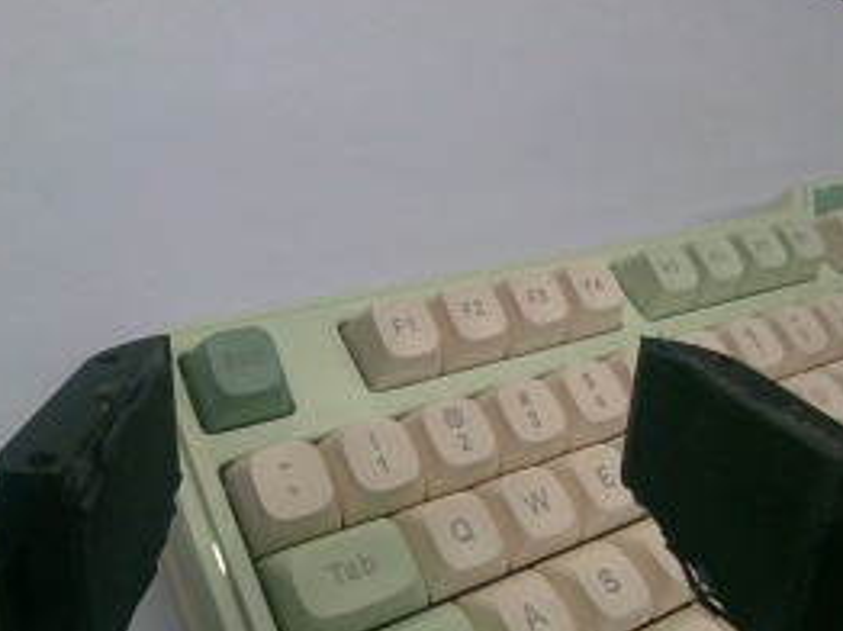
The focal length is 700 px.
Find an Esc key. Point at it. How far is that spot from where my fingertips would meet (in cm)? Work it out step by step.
Where the fingertips would meet: pixel (393, 386), depth: about 11.2 cm
Esc key: pixel (236, 375), depth: about 13.7 cm
Forward = object depth - fingertip depth = 13.7 - 11.2 = 2.5 cm
Right of the fingertips: about -2.8 cm
Down from the fingertips: about -0.2 cm
Total distance = sqrt(forward^2 + right^2 + down^2) = sqrt(2.5^2 + (-2.8)^2 + (-0.2)^2) = 3.8 cm
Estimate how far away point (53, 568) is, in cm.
6.9
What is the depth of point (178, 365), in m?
0.147
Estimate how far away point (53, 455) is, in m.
0.070
